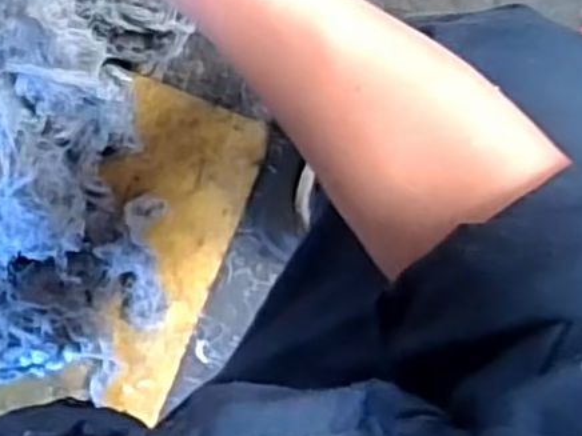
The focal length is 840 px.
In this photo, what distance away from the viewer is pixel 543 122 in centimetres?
34.7

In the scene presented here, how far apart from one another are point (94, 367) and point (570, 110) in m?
0.596

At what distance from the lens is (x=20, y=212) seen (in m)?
0.684

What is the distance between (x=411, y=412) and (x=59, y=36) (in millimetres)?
444

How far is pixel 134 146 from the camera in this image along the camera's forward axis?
2.560 feet

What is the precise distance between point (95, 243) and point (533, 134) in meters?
0.547

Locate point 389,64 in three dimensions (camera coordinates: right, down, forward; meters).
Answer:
(0.037, -0.058, 0.312)

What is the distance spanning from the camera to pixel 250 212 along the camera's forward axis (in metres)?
0.825

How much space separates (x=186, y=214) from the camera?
82.7 cm

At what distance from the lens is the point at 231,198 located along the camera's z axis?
820 millimetres

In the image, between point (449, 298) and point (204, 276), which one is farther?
point (204, 276)

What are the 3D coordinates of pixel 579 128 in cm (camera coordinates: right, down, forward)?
(12.0, -3.8, 34.7)

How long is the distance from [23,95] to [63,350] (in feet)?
0.837

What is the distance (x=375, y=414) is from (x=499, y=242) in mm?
69

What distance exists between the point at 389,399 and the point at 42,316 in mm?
531

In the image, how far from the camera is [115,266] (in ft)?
2.577

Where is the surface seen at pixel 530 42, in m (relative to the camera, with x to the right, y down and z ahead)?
(0.105, -0.077, 0.361)

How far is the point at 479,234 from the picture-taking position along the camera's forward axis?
0.285 meters

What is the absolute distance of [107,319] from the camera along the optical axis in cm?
80.3
